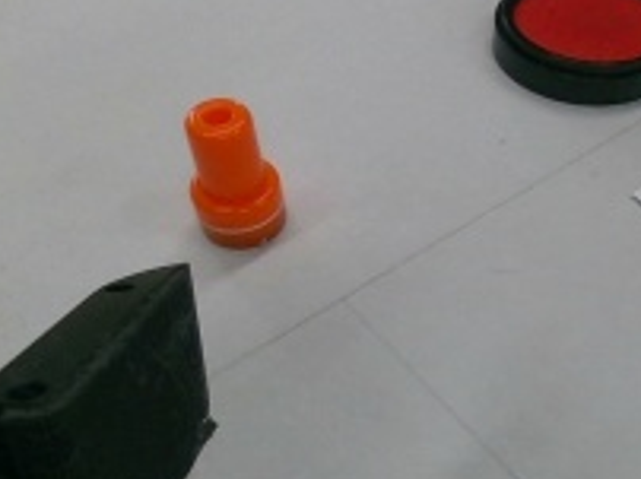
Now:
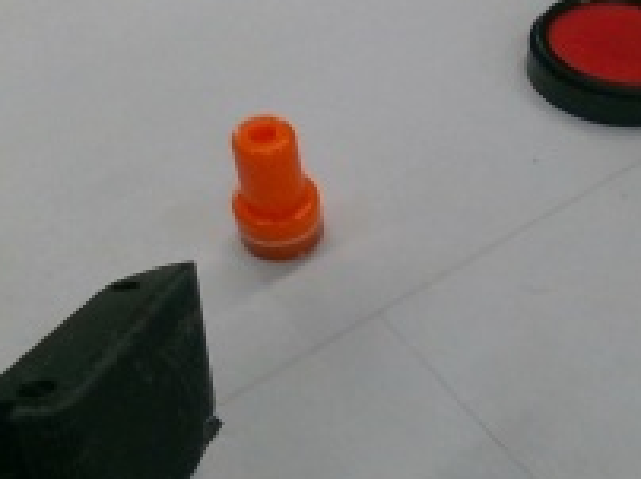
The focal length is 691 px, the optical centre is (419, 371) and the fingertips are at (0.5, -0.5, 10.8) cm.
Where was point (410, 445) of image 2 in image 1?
[377, 432]
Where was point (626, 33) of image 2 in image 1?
[593, 10]
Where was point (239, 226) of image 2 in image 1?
[198, 214]
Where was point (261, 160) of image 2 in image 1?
[217, 144]
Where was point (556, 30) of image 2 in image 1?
[522, 9]
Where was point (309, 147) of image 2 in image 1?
[267, 130]
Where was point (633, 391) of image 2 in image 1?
[604, 372]
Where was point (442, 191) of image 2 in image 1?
[407, 174]
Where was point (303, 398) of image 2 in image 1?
[266, 387]
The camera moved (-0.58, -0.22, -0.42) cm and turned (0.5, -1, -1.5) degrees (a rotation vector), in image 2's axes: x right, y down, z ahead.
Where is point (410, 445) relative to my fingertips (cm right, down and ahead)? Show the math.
In image 1: (377, 432)
Lens distortion: small
Without the rotation = (377, 432) rotated by (-0.5, 1, 1.5) degrees = (387, 437)
Disparity in x = 387 − 410 = -23 px
Pixels from centre = 387 − 419 = -32 px
Depth = (focal length × move right − pixels from centre × move ahead) / disparity = (691 × (-0.58) − (-32) × (-0.42)) / (-23) = (-400.78 − 13.44) / (-23) = -414.22 / (-23) = 18.0 cm
Right of the camera = (x − centre x) × depth / focal length = (410 − 419) × 18.0 / 691 = -0.2 cm
Down from the camera = (y − centre y) × depth / focal length = (445 − 371) × 18.0 / 691 = 1.9 cm
Offset = (right, down, depth) − fingertips = (-0.2, 1.9, 18.0) − (0.5, -0.5, 10.8) = (-0.7, 2.4, 7.2) cm
Between the fingers? no
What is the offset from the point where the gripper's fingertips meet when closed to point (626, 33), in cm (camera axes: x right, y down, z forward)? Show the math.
In image 1: (593, 10)
Lens distortion: small
Without the rotation = (593, 10) rotated by (-0.5, 1, 1.5) degrees = (614, 21)
Disparity in x = 614 − 626 = -12 px
Pixels from centre = 614 − 419 = 195 px
Depth = (focal length × move right − pixels from centre × move ahead) / disparity = (691 × (-0.58) − 195 × (-0.42)) / (-12) = (-400.78 − (-81.9)) / (-12) = -318.88 / (-12) = 26.6 cm
Right of the camera ≈ 8.1 cm
Down from the camera ≈ -13.1 cm
Offset = (right, down, depth) − fingertips = (8.1, -13.1, 26.6) − (0.5, -0.5, 10.8) = (7.6, -12.6, 15.8) cm
Between the fingers? no
